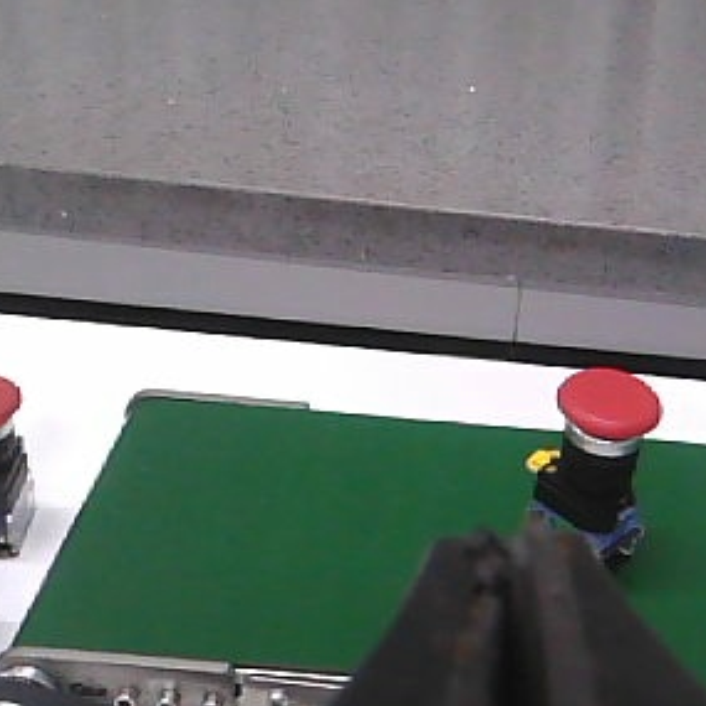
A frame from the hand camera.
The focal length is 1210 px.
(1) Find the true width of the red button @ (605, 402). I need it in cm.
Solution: That'd be about 3.6cm.
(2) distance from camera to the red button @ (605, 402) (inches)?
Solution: It's roughly 16.9in from the lens.
